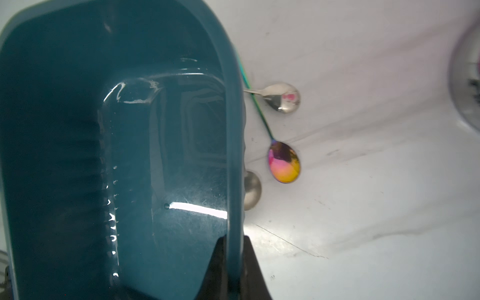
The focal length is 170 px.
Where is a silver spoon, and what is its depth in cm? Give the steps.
Pixel: (280, 95)
Opposite edges: (268, 103), (280, 83)
Size in the image = √((280 - 268)² + (103 - 83)²) = 23 px
True size ≈ 3.1 cm
Distance from the camera = focal length · true size / size in the image = 170 · 3.1 / 23 = 22.9 cm
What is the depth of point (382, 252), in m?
0.20
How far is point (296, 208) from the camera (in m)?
0.23
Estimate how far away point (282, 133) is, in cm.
23.5
